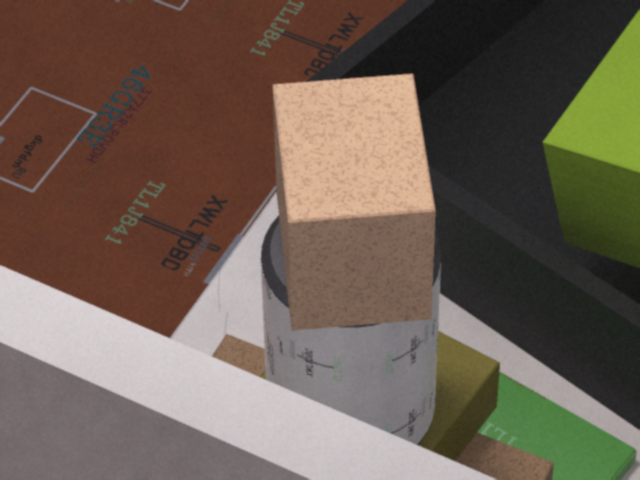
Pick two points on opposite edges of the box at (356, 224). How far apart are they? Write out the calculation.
Physical span ≈ 9.8 cm
Endpoints: (345, 79), (365, 324)
Span in pixels = sqrt((365 - 345)^2 + (324 - 79)^2) = 246 px
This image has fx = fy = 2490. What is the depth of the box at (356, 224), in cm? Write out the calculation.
Distance from the camera = focal length * physical span / span in pixels = 2490 * 9.8 / 246 = 99.2 cm
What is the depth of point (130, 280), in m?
2.211
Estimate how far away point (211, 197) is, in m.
2.272
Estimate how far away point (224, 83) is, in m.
2.364
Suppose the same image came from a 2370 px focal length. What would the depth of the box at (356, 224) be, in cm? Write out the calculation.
Distance from the camera = focal length * physical span / span in pixels = 2370 * 9.8 / 246 = 94.4 cm
